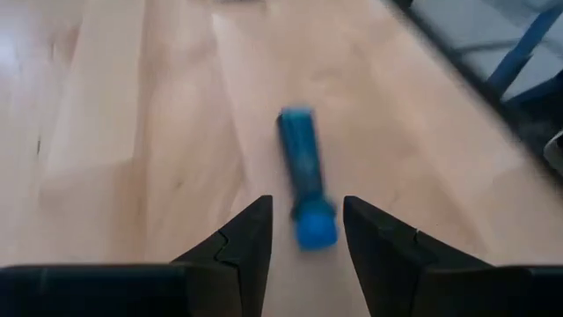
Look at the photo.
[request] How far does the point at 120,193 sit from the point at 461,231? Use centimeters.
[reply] ~15.7 cm.
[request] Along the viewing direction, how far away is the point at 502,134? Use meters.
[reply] ~0.163 m.
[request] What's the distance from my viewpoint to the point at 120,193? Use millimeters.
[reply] ~130 mm.
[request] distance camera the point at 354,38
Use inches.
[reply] ~8.3 in.
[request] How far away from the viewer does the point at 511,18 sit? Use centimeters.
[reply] ~24.0 cm.
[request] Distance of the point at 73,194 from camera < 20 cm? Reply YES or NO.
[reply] YES.
